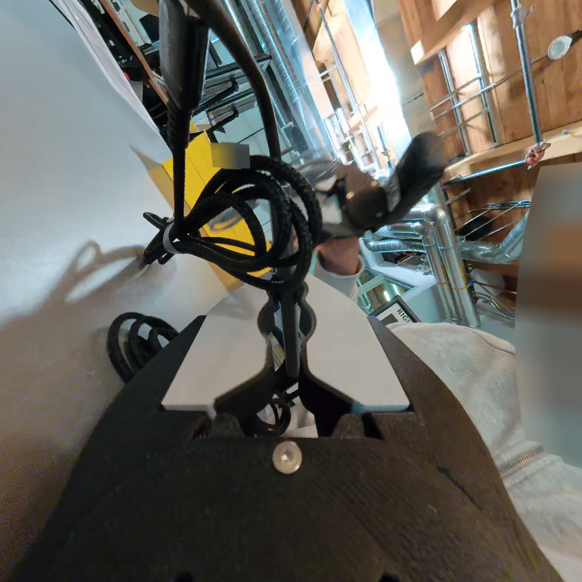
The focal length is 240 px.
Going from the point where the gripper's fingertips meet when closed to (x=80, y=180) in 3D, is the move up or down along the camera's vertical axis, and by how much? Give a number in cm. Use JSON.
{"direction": "up", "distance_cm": 6.9}

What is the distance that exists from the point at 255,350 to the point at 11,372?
0.077 metres

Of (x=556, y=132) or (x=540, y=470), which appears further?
(x=556, y=132)

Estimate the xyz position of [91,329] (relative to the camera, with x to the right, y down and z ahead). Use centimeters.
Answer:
(-9.3, 1.8, 11.4)

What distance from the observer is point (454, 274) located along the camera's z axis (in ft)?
8.812

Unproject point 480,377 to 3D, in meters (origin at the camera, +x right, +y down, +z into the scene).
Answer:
(0.243, 0.111, 0.313)

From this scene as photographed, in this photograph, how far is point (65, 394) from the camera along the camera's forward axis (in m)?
0.089

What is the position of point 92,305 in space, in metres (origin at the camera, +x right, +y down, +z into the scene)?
(-0.100, 0.007, 0.123)

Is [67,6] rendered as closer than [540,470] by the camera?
No

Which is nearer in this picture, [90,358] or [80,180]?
[90,358]

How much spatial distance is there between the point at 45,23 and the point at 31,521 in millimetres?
482

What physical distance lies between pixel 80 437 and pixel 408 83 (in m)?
3.194

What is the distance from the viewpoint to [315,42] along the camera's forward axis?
3.941 m

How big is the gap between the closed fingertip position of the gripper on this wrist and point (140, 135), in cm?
46.6

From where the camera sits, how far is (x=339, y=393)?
6.6 cm

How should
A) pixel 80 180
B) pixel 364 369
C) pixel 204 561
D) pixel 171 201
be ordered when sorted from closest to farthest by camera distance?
pixel 204 561
pixel 364 369
pixel 80 180
pixel 171 201

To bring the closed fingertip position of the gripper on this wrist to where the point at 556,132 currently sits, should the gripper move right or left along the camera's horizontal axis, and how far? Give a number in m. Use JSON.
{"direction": "right", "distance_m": 2.161}

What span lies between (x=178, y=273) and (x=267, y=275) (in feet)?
0.394

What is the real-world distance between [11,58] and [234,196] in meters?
0.243

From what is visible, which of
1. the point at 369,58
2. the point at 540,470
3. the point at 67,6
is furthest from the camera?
the point at 369,58

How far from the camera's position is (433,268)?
116.12 inches

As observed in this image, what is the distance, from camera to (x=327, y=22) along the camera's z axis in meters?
3.501

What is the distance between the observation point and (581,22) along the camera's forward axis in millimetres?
1678

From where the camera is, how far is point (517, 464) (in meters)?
0.240

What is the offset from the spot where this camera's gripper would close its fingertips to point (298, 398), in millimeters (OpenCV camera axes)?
(18, 261, 427)

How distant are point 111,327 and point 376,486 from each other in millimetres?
131

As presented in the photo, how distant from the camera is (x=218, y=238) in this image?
0.537 ft
